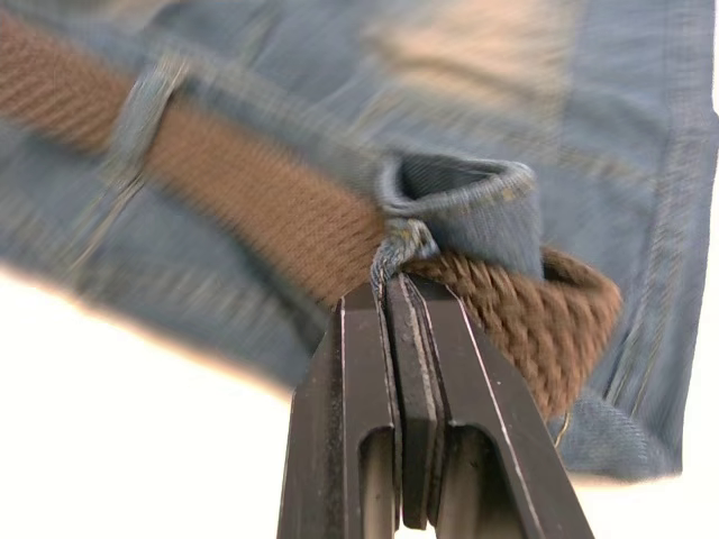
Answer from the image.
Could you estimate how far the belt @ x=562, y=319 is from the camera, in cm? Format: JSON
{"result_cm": 8.3}

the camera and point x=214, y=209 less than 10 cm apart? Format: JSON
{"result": false}

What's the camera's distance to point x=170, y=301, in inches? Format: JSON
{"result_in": 5.6}

